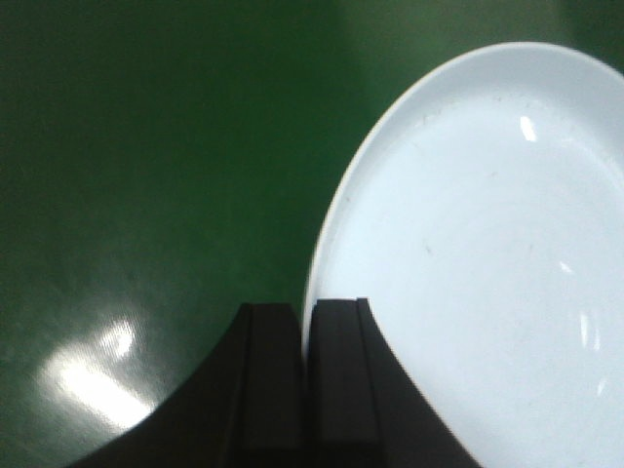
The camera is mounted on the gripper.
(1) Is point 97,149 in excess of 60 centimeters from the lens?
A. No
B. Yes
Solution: A
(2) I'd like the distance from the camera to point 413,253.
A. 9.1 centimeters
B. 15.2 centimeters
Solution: B
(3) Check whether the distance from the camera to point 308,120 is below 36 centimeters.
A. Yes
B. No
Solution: A
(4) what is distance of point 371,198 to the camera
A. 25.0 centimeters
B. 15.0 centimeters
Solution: B
